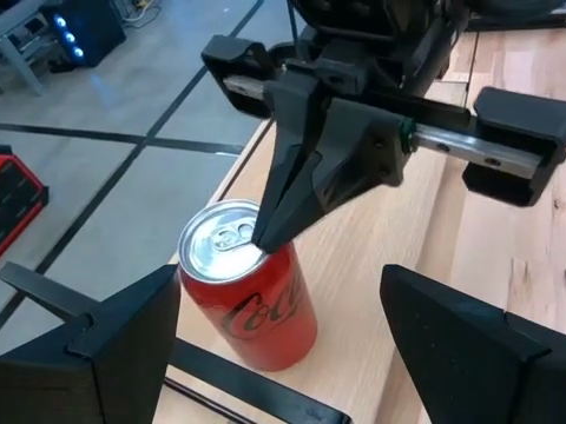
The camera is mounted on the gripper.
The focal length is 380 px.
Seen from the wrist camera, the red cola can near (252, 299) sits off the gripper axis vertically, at 5 cm down.
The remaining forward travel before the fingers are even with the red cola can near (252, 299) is 7 cm.
